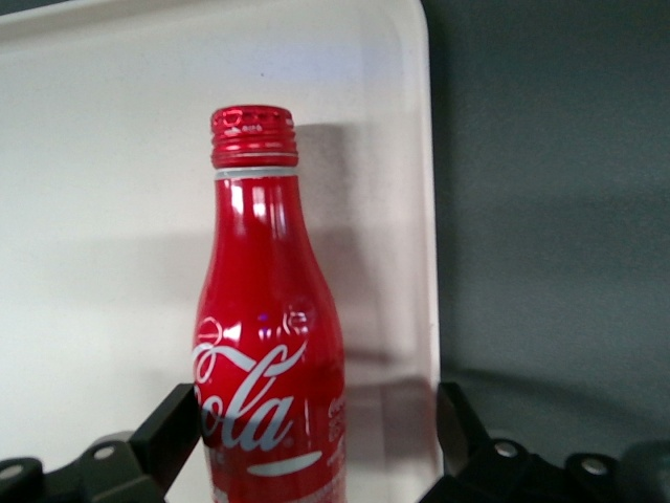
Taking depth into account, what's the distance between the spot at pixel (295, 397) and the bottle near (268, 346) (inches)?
0.7
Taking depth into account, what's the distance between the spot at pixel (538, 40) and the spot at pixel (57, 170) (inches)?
8.3
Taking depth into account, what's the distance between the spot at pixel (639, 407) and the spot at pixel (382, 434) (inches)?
3.8
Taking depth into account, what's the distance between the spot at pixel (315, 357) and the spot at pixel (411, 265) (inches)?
2.2
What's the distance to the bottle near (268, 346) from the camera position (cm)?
11.7
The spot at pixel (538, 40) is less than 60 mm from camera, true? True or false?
False
